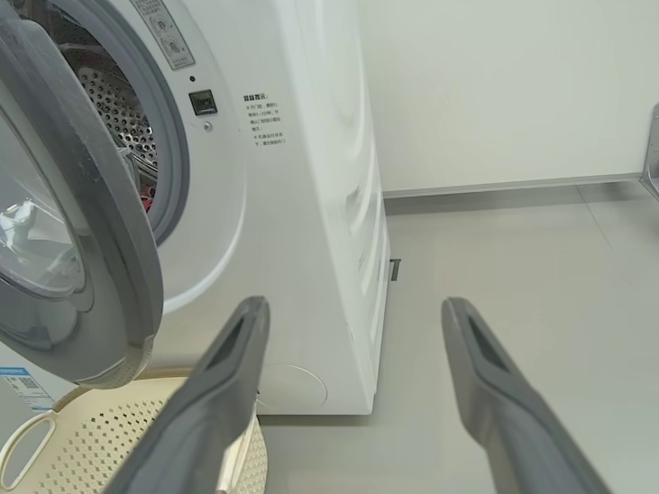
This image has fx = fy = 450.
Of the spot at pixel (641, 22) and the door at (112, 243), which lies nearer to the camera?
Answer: the door at (112, 243)
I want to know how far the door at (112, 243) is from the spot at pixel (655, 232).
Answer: about 84.2 cm
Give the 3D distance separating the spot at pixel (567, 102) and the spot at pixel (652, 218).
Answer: about 25.7 cm
